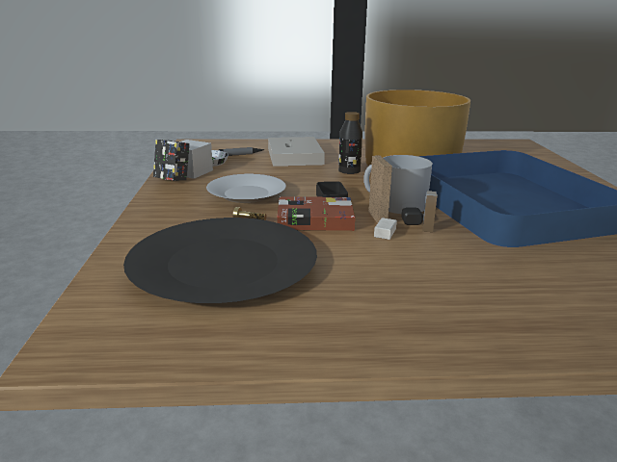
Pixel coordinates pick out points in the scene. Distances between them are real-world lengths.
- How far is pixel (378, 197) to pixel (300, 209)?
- ~133 mm
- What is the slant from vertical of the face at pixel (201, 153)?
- ~1°
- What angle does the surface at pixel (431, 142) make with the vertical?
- ~2°
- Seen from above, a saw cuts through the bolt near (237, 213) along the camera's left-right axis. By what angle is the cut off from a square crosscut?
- ~75°
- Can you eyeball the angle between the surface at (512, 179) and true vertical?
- ~89°
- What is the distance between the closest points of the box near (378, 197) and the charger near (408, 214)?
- ~28 mm
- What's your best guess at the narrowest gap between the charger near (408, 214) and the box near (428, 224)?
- ~6 mm
